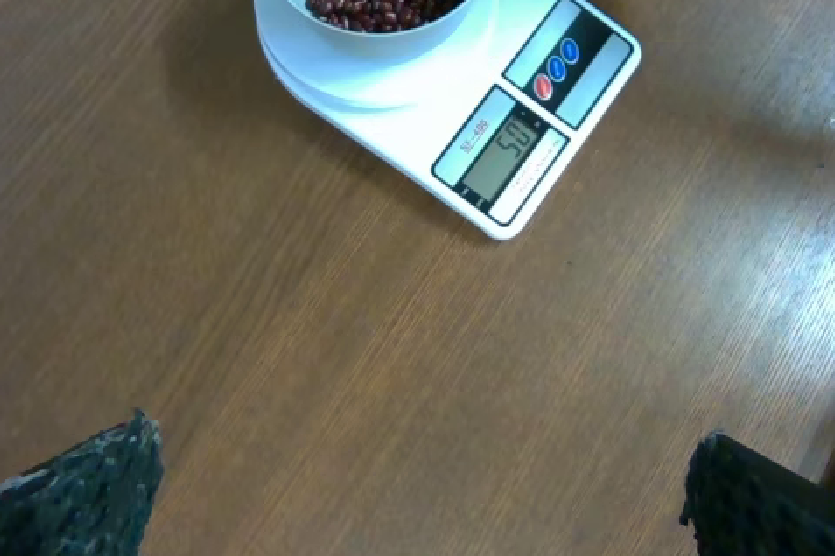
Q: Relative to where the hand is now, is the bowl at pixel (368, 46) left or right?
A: The bowl at pixel (368, 46)? left.
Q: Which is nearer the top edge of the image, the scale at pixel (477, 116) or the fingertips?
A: The scale at pixel (477, 116) is closer to the top edge than the fingertips.
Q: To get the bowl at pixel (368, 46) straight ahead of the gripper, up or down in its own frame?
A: Shift up.
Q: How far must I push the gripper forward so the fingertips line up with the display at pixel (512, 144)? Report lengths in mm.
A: 256 millimetres or so.
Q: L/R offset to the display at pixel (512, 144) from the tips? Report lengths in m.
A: From here, 0.046 metres to the right.
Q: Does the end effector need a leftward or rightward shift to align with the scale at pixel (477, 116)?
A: Right, no doubt.
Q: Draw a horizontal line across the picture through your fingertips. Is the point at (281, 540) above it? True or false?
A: False.
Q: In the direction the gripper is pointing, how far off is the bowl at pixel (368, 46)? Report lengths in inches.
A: Approximately 9.2 inches.
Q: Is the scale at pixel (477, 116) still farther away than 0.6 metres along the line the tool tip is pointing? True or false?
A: false
